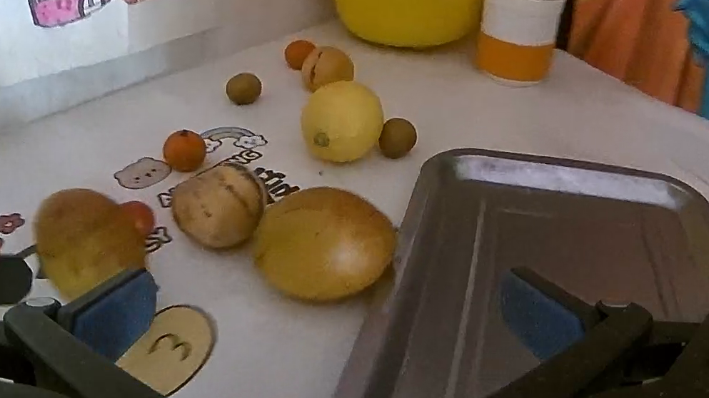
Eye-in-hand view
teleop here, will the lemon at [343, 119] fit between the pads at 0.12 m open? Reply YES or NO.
YES
